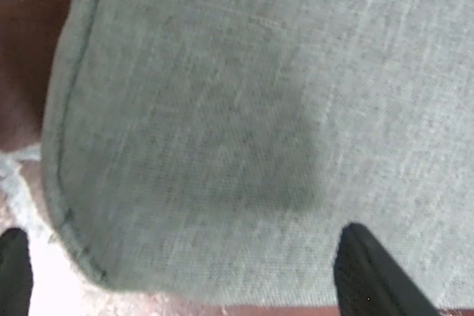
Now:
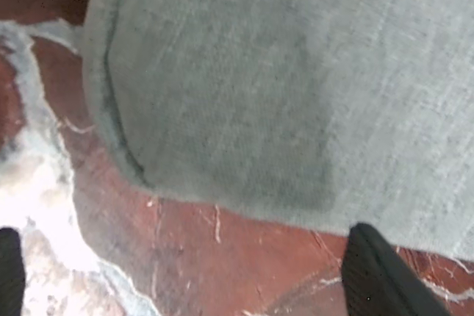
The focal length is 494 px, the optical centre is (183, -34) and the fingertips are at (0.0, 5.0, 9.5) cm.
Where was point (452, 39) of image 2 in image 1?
[405, 107]
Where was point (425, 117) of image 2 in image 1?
[388, 185]
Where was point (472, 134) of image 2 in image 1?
[440, 192]
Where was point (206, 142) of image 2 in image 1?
[163, 246]
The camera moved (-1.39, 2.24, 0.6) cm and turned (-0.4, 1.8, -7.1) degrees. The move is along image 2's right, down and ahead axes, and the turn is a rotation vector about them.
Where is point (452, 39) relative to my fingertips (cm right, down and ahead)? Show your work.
Match in image 1: (405, 107)
Lens distortion: small
Corrected for the turn = (405, 107) rotated by (0.4, -1.8, 7.1) degrees = (368, 126)
Parallax in y = 126 - 39 = 87 px
Pixels from centre = 126 - (-34) = 160 px
Depth = (focal length · move down - pixels from centre · move ahead) / parallax = (494 · 2.24 - 160 · 0.6) / 87 = (1106.56 - 96) / 87 = 1010.56 / 87 = 11.6 cm
Right of the camera = (x - centre x) · depth / focal length = (452 - 183) · 11.6 / 494 = 6.3 cm
Down from the camera = (y - centre y) · depth / focal length = (39 - (-34)) · 11.6 / 494 = 1.7 cm
From the fingertips = (right, down, depth) - fingertips = (6.3, 1.7, 11.6) - (0.0, 5.0, 9.5) = (6.3, -3.3, 2.1) cm
If I closed now, would that point be between the fingertips? no
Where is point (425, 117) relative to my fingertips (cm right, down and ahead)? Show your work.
Match in image 1: (388, 185)
Lens distortion: small
Corrected for the turn = (388, 185) rotated by (0.4, -1.8, 7.1) degrees = (342, 201)
Parallax in y = 201 - 117 = 84 px
Pixels from centre = 201 - (-34) = 235 px
Depth = (focal length · move down - pixels from centre · move ahead) / parallax = (494 · 2.24 - 235 · 0.6) / 84 = (1106.56 - 141) / 84 = 965.56 / 84 = 11.5 cm
Right of the camera ≈ 5.6 cm
Down from the camera ≈ 3.3 cm
From the fingertips = (right, down, depth) - fingertips = (5.6, 3.3, 11.5) - (0.0, 5.0, 9.5) = (5.6, -1.7, 2.0) cm
If I closed now, would that point be between the fingertips? no
